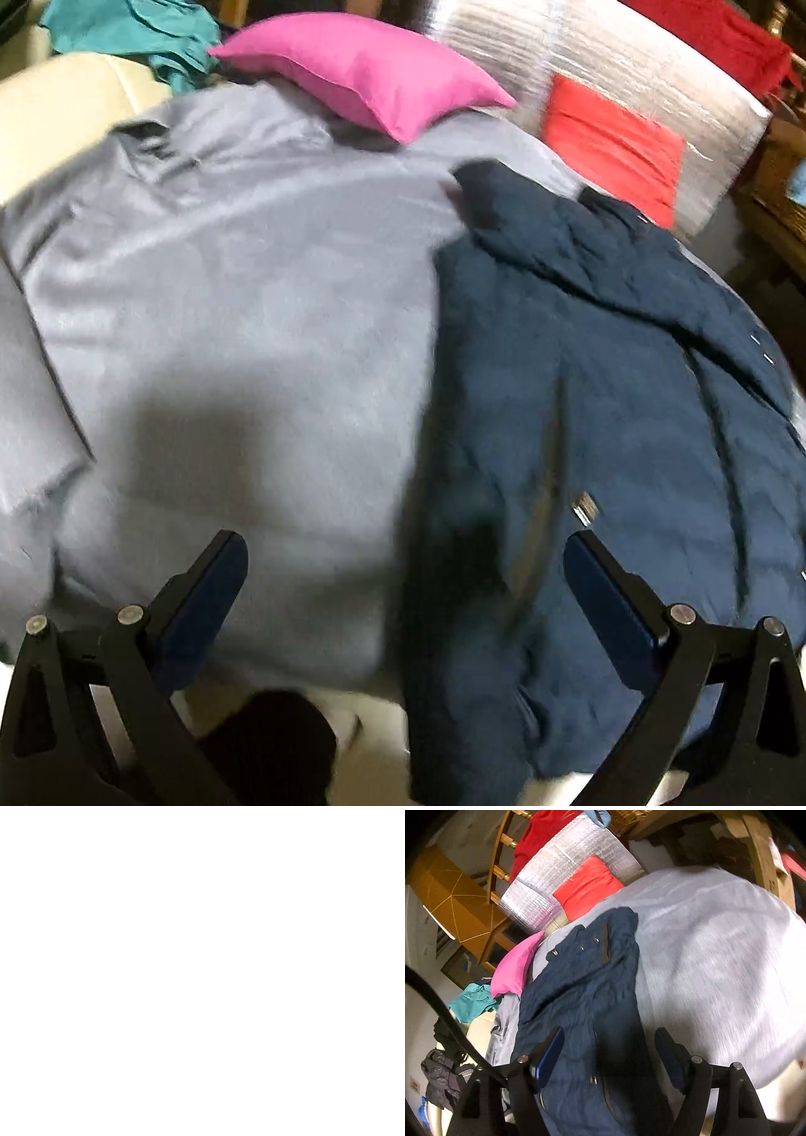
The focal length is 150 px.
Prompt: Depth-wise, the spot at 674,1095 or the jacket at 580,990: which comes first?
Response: the spot at 674,1095

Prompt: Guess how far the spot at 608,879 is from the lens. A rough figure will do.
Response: It's 70 centimeters away.

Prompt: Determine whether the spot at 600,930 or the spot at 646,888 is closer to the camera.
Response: The spot at 600,930, by the look of it.

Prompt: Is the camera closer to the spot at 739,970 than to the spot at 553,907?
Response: Yes

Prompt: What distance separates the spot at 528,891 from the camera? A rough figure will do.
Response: Maybe 83 centimeters.

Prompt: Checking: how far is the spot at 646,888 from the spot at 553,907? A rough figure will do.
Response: I'd say 79 centimeters.

